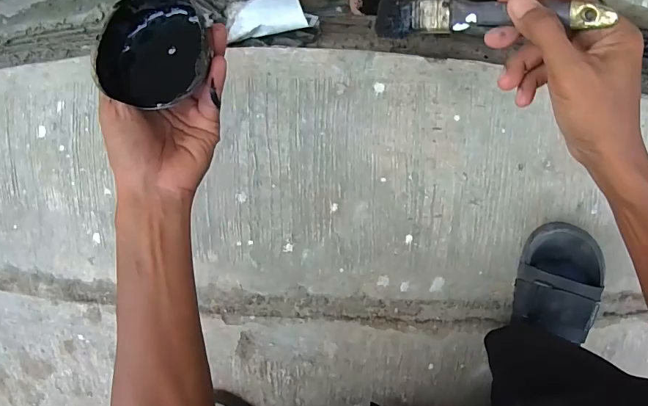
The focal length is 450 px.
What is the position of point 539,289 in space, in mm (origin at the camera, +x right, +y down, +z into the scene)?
(245, 97, 467)

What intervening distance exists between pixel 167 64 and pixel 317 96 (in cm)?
21.3

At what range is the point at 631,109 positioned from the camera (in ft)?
0.693

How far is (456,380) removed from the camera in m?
0.550

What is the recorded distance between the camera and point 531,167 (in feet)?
1.643

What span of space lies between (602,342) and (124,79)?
661 mm

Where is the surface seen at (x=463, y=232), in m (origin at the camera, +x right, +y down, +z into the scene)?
(0.164, 0.034, 0.515)

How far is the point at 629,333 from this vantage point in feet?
1.755

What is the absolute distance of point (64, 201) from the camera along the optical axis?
1.687 feet

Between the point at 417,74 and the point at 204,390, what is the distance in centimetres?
38.9

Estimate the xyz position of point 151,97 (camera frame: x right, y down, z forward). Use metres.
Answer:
(-0.131, -0.080, 0.317)

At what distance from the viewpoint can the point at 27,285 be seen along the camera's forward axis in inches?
21.28

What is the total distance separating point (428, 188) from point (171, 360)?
1.116ft

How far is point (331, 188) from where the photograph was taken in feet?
1.677

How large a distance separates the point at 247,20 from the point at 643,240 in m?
0.490

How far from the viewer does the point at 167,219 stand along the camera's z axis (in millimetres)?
301

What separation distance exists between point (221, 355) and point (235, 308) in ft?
0.230

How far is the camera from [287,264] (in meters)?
0.529
